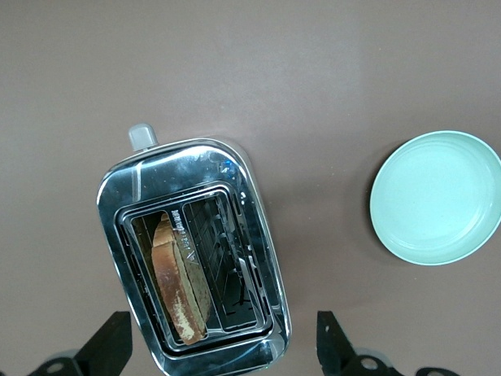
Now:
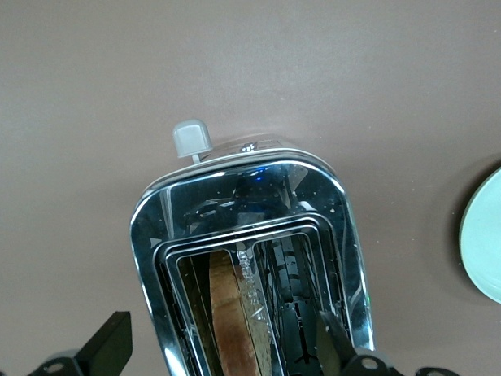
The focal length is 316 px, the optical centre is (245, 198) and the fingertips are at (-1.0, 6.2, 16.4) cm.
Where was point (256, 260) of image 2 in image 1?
[187, 217]
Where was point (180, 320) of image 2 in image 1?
[137, 266]
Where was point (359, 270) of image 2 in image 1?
[258, 220]
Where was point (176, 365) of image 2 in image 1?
[135, 301]
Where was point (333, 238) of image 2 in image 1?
[236, 198]
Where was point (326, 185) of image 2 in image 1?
[227, 160]
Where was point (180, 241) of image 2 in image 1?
[132, 206]
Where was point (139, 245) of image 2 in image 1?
[103, 211]
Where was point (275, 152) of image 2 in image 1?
[194, 141]
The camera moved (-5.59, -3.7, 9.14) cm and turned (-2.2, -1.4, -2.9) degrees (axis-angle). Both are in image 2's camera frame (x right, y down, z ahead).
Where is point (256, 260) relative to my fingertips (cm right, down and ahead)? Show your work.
Same point in image 1: (187, 217)
Lens distortion: small
Without the rotation = (187, 217) rotated by (2.2, 1.4, 2.9) degrees = (194, 202)
Parallax in x = 194 − 256 = -62 px
Pixels from centre = 194 − 245 = -51 px
Depth = (focal length × move right − pixels from centre × move ahead) / parallax = (316 × (-5.59) − (-51) × 9.14) / (-62) = (-1766.44 − (-466.14)) / (-62) = -1300.3 / (-62) = 21.0 cm
Right of the camera = (x − centre x) × depth / focal length = (256 − 245) × 21.0 / 316 = 0.7 cm
Down from the camera = (y − centre y) × depth / focal length = (260 − 198) × 21.0 / 316 = 4.1 cm
Offset = (right, down, depth) − fingertips = (0.7, 4.1, 21.0) − (-1.0, 6.2, 16.4) = (1.7, -2.1, 4.6) cm
Between the fingers? no
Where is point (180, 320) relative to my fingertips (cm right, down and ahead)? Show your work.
Same point in image 1: (137, 266)
Lens distortion: small
Without the rotation = (137, 266) rotated by (2.2, 1.4, 2.9) degrees = (143, 248)
Parallax in y = 248 − 320 = -72 px
Pixels from centre = 248 − 198 = 50 px
Depth = (focal length × move down − pixels from centre × move ahead) / parallax = (316 × (-3.7) − 50 × 9.14) / (-72) = (-1169.2 − 457) / (-72) = -1626.2 / (-72) = 22.6 cm
Right of the camera = (x − centre x) × depth / focal length = (180 − 245) × 22.6 / 316 = -4.6 cm
Down from the camera = (y − centre y) × depth / focal length = (320 − 198) × 22.6 / 316 = 8.7 cm
Offset = (right, down, depth) − fingertips = (-4.6, 8.7, 22.6) − (-1.0, 6.2, 16.4) = (-3.6, 2.5, 6.2) cm
Between the fingers? no
